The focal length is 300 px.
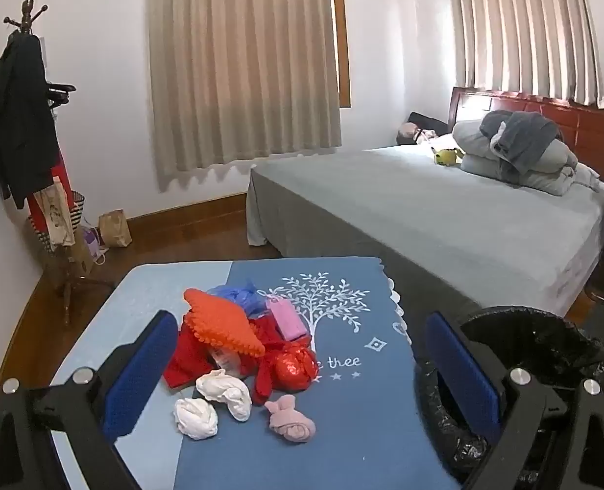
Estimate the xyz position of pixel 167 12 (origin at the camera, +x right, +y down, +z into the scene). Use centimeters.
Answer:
(-97.8, -166.4, 152.3)

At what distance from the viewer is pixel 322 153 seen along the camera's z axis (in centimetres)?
255.0

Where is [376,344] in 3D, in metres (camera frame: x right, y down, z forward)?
(0.113, 0.153, 0.434)

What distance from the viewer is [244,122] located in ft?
6.970

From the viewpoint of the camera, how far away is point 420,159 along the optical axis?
6.262 feet

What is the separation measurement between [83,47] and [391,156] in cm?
240.1

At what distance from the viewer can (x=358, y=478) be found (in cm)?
24.8

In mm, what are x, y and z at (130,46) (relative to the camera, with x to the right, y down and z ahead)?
(-1236, -1403, 1544)

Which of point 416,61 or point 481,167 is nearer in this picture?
point 481,167

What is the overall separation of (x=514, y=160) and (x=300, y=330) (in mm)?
1429

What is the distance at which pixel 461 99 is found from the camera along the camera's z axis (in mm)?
2409

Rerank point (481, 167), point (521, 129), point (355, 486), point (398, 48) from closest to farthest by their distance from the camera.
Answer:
point (355, 486) < point (521, 129) < point (481, 167) < point (398, 48)

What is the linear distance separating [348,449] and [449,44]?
10.987ft

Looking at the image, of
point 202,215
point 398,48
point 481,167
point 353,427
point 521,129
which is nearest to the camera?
point 353,427

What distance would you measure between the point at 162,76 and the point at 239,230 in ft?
4.238

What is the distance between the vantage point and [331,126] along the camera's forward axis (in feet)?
8.074

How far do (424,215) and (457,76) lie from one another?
90.32 inches

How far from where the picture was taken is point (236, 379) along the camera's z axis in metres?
0.334

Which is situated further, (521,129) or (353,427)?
(521,129)

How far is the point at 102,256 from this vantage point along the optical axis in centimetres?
186.7

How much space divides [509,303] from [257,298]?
21.67 inches

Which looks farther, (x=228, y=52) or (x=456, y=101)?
(x=456, y=101)

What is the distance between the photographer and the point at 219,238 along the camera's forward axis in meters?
2.101
